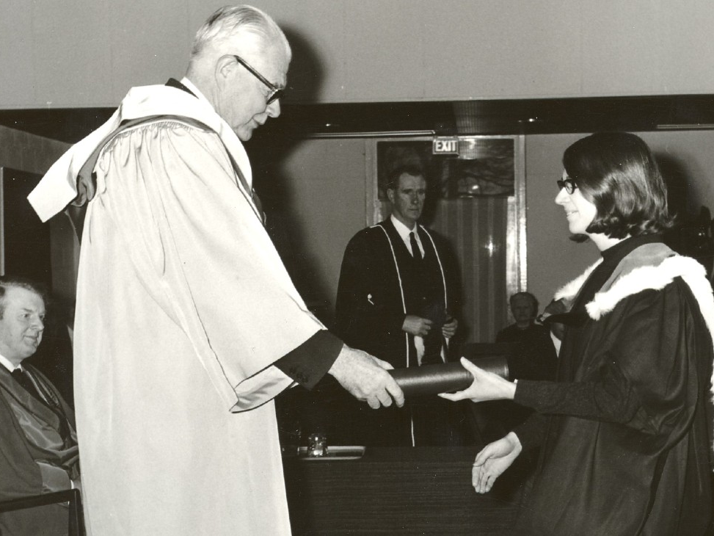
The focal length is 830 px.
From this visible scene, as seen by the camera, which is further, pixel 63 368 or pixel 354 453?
pixel 63 368

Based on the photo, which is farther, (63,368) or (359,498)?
(63,368)

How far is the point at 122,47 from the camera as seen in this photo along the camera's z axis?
5.09m

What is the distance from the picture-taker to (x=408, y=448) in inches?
135

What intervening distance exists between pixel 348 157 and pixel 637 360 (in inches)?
223

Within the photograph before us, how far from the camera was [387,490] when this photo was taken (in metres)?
3.13

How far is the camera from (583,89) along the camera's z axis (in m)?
4.84

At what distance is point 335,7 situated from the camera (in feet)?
16.3

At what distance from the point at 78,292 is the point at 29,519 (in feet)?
4.86

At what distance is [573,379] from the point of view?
6.52ft

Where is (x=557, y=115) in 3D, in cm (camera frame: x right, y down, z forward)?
(141, -107, 586)

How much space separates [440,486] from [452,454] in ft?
0.51

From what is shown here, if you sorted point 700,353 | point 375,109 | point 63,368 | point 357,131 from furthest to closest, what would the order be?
point 357,131, point 375,109, point 63,368, point 700,353

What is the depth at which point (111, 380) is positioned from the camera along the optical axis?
5.24ft

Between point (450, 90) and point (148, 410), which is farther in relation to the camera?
point (450, 90)

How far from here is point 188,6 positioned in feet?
16.5

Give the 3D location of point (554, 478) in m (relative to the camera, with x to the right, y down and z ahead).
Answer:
(0.44, 0.47, 1.87)

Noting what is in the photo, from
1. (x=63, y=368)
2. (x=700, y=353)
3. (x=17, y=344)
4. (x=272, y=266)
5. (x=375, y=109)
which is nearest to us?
(x=272, y=266)

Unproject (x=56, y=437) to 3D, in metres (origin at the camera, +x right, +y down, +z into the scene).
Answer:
(-1.09, 0.61, 3.05)

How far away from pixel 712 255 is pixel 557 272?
1262 mm

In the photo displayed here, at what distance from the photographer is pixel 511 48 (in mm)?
4857

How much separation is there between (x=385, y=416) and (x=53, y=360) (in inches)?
73.0

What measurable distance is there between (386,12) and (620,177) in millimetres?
3285
